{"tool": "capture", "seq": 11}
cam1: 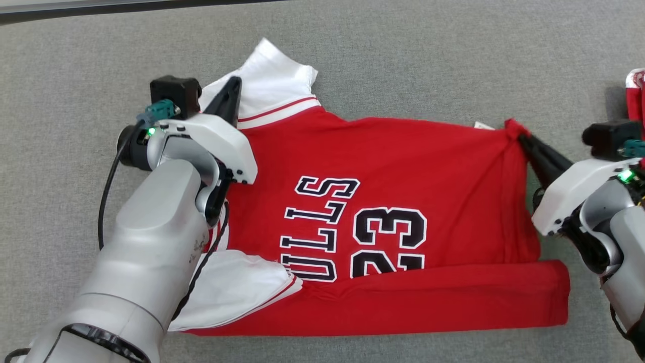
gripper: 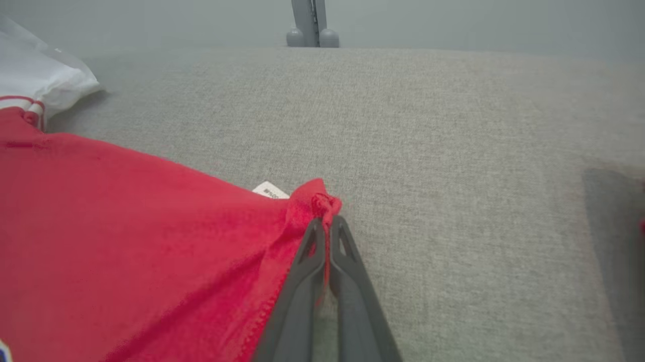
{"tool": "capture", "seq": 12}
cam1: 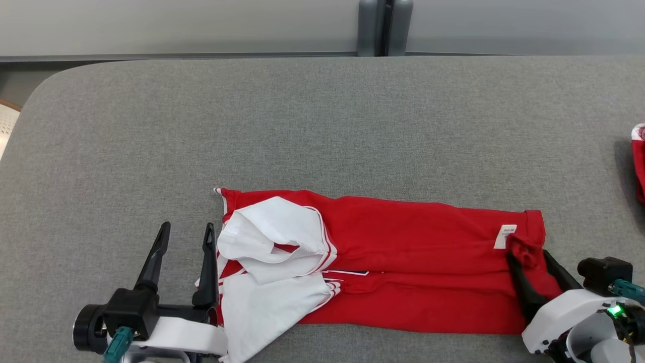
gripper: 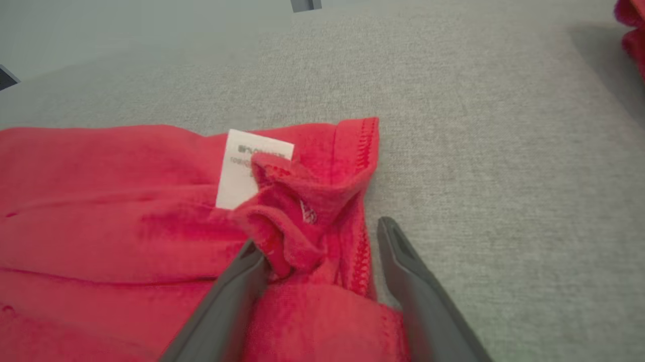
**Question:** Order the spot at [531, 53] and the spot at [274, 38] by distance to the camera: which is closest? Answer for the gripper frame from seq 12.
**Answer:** the spot at [531, 53]

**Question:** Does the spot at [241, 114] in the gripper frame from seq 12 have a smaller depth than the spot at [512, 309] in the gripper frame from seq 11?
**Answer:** no

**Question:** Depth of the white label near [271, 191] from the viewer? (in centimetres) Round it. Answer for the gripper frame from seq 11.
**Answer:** approximately 14 cm

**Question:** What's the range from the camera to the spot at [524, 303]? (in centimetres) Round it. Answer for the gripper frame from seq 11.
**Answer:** approximately 10 cm

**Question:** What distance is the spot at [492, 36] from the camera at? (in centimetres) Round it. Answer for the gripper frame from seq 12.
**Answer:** approximately 17 cm

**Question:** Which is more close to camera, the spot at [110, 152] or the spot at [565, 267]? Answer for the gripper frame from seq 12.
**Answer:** the spot at [565, 267]

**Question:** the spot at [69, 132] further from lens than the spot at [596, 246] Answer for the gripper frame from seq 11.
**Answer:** yes

